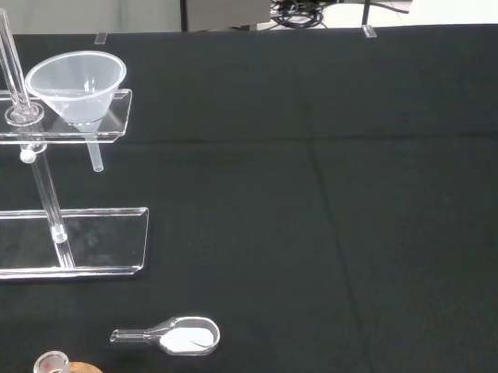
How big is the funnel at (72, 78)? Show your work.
Actual size ≈ 7.5 cm
Edge pixels: (43, 61), (111, 101)
Apparent size = √((111 − 43)² + (101 − 61)²) = 79 px
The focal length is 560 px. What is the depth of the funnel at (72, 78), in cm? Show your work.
Distance = focal length × actual size / apparent size = 560 × 7.5 / 79 = 53.2 cm
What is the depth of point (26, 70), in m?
0.958
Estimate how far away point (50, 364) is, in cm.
46.8
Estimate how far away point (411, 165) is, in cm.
76.8
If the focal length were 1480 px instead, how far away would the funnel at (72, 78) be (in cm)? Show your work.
Distance = focal length × actual size / apparent size = 1480 × 7.5 / 79 = 140.5 cm
